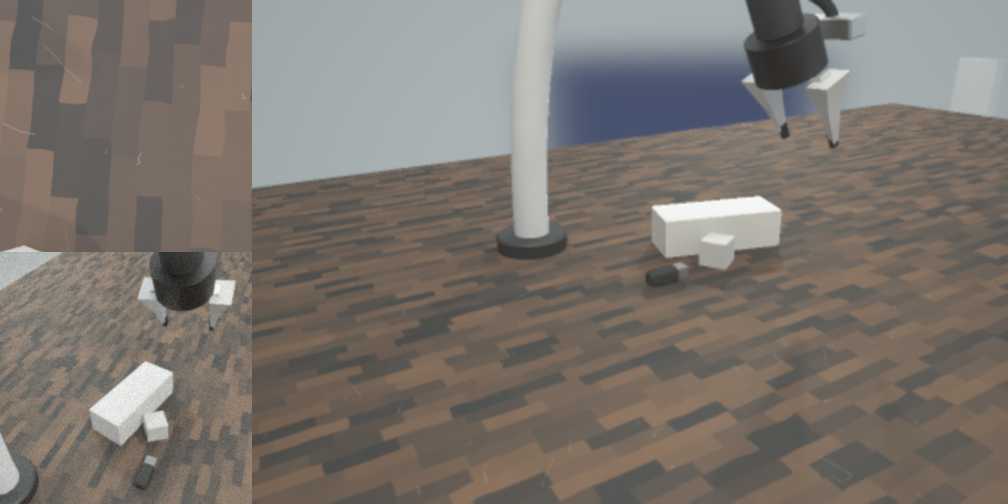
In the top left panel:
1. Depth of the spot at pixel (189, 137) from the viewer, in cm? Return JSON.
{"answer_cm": 25.0}
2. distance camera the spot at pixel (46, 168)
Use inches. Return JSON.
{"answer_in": 10.0}
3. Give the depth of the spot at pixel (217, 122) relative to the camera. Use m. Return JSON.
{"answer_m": 0.250}
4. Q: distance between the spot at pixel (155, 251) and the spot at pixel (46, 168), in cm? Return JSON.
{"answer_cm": 7.1}
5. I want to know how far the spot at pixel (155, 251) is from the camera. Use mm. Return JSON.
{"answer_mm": 242}
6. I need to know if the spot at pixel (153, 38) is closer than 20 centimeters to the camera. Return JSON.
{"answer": false}
